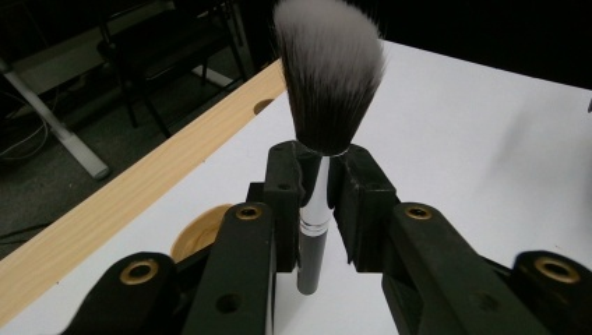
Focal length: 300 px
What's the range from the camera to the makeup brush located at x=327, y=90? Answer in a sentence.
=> It's about 0.08 metres away.
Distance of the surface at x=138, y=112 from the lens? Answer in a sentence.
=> It's 1.53 metres away.
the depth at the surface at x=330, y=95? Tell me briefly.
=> 0.08 metres, roughly.
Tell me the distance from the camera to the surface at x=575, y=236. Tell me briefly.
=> Approximately 0.29 metres.
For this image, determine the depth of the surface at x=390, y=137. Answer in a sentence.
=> I'd say 0.40 metres.
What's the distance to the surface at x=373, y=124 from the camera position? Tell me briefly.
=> About 0.42 metres.
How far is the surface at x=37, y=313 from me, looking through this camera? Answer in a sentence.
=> I'd estimate 0.29 metres.
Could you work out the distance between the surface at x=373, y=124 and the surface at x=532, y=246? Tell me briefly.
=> Straight line: 0.22 metres.
